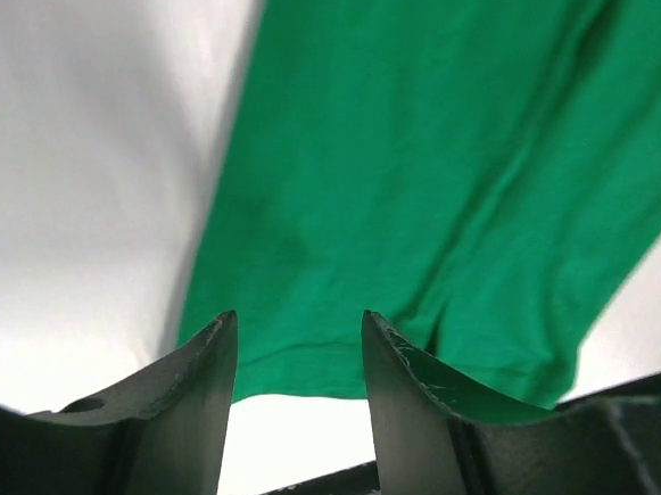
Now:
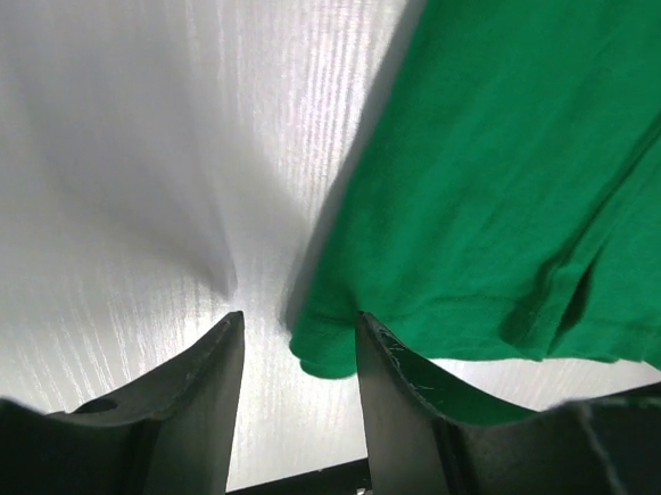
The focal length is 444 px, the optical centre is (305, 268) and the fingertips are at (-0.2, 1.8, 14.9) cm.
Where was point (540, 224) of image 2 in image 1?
[383, 284]
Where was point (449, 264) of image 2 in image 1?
[300, 317]
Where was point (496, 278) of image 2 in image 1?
[352, 328]
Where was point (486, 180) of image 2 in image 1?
[320, 250]
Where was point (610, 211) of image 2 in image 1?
[445, 274]
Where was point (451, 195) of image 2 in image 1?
[286, 264]
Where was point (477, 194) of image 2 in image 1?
[313, 261]
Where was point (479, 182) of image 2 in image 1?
[313, 252]
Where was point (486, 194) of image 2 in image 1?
[322, 260]
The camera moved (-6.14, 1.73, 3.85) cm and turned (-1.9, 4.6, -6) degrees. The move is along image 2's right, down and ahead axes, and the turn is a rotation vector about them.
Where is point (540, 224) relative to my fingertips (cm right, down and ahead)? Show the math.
Match in image 1: (383, 284)
Lens distortion: small
With the camera's turn undone = (383, 284) rotated by (1.9, -4.6, 6) degrees = (345, 275)
Shift in x = 345 - 540 = -195 px
Pixels from centre = 345 - 305 = 40 px
Depth = (focal length × move right - pixels from centre × move ahead) / shift = (444 × (-6.14) - 40 × 3.85) / (-195) = (-2726.16 - 154) / (-195) = -2880.16 / (-195) = 14.8 cm
Right of the camera ≈ 8.0 cm
Down from the camera ≈ -1.5 cm
From the fingertips = (right, down, depth) - fingertips = (8.0, -1.5, 14.8) - (-0.2, 1.8, 14.9) = (8.2, -3.3, -0.1) cm
If I closed now, would that point be between the fingertips? no
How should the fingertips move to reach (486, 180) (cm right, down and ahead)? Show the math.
Match in image 1: (320, 250)
Lens distortion: small
With the camera's turn undone = (320, 250) rotated by (1.9, -4.6, 6) degrees = (287, 235)
Shift in x = 287 - 486 = -199 px
Pixels from centre = 287 - 305 = -18 px
Depth = (focal length × move right - pixels from centre × move ahead) / shift = (444 × (-6.14) - (-18) × 3.85) / (-199) = (-2726.16 - (-69.3)) / (-199) = -2656.86 / (-199) = 13.4 cm
Right of the camera = (x - centre x) × depth / focal length = (486 - 305) × 13.4 / 444 = 5.5 cm
Down from the camera = (y - centre y) × depth / focal length = (180 - 268) × 13.4 / 444 = -2.7 cm
From the fingertips = (right, down, depth) - fingertips = (5.5, -2.7, 13.4) - (-0.2, 1.8, 14.9) = (5.7, -4.5, -1.5) cm
If I closed now, would that point be between the fingertips? no
